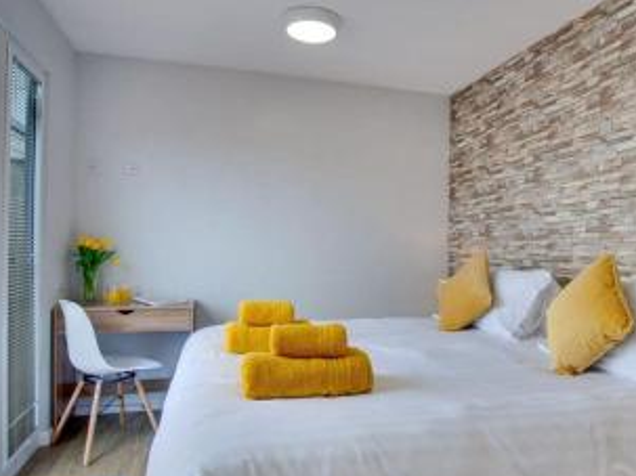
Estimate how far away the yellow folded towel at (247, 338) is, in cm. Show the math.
Edges: (223, 338), (270, 338)
True size ≈ 21.9 cm
Size in the image = 270 − 223 = 47 px
Focal length ≈ 510 px
Depth = focal length × true size / size in the image = 510 × 21.9 / 47 = 237.6 cm
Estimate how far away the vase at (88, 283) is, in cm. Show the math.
Edges: (88, 269), (90, 302)
True size ≈ 23.3 cm
Size in the image = √((90 − 88)² + (302 − 269)²) = 33 px
Depth = focal length × true size / size in the image = 510 × 23.3 / 33 = 360.1 cm
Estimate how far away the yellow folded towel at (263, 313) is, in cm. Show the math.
Edges: (237, 313), (295, 313)
True size ≈ 29.2 cm
Size in the image = 295 − 237 = 58 px
Depth = focal length × true size / size in the image = 510 × 29.2 / 58 = 256.8 cm
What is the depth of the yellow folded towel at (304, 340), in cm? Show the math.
Edges: (269, 340), (348, 340)
True size ≈ 27.7 cm
Size in the image = 348 − 269 = 79 px
Depth = focal length × true size / size in the image = 510 × 27.7 / 79 = 178.8 cm
